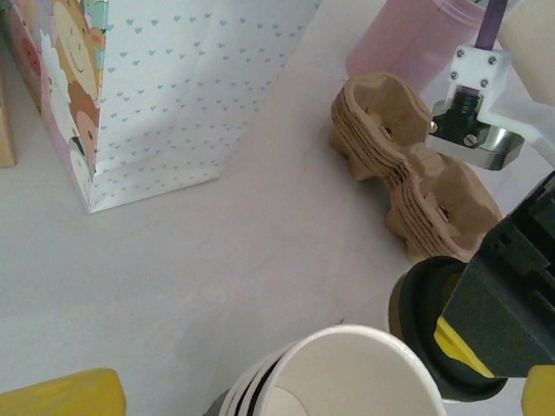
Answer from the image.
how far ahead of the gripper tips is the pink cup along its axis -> about 41.9 cm
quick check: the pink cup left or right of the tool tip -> right
